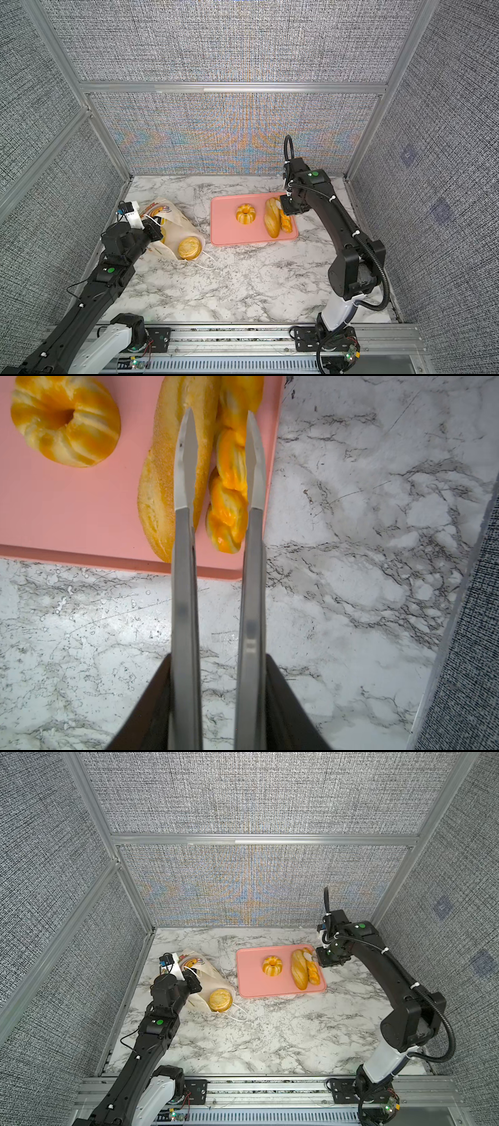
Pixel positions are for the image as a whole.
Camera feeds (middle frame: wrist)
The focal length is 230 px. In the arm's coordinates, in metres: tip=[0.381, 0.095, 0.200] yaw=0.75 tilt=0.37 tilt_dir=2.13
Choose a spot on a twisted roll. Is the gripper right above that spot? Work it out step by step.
Twisted roll: at (230, 480)
Going straight down, the gripper lands at: (206, 563)
Error right in the picture ≈ 0.025 m
Error up in the picture ≈ 0.089 m
Picture right, in the arm's axes = (cos(yaw), sin(yaw)) = (cos(0.75), sin(0.75)) = (0.732, 0.682)
Picture up, in the arm's axes = (-sin(yaw), cos(yaw)) = (-0.682, 0.732)
Move = error right * picture right + error up * picture up = 0.025 * (0.732, 0.682) + 0.089 * (-0.682, 0.732) = (-0.042, 0.082) m
Target = tip + move = (0.381, 0.095) + (-0.042, 0.082) = (0.339, 0.177) m
Length of the move = sqrt((-0.042)^2 + 0.082^2) = 0.092 m
Lined up (within 0.02 m)? 0.092 >= 0.02, so no
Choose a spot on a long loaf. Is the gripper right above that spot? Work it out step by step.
Long loaf: at (157, 498)
Going straight down, the gripper lands at: (206, 563)
Error right in the picture ≈ -0.048 m
Error up in the picture ≈ 0.070 m
Picture right, in the arm's axes = (cos(yaw), sin(yaw)) = (cos(0.75), sin(0.75)) = (0.732, 0.682)
Picture up, in the arm's axes = (-sin(yaw), cos(yaw)) = (-0.682, 0.732)
Move = error right * picture right + error up * picture up = -0.048 * (0.732, 0.682) + 0.070 * (-0.682, 0.732) = (-0.083, 0.019) m
Target = tip + move = (0.381, 0.095) + (-0.083, 0.019) = (0.298, 0.114) m
Length of the move = sqrt((-0.083)^2 + 0.019^2) = 0.085 m
Lined up (within 0.02 m)? 0.085 >= 0.02, so no
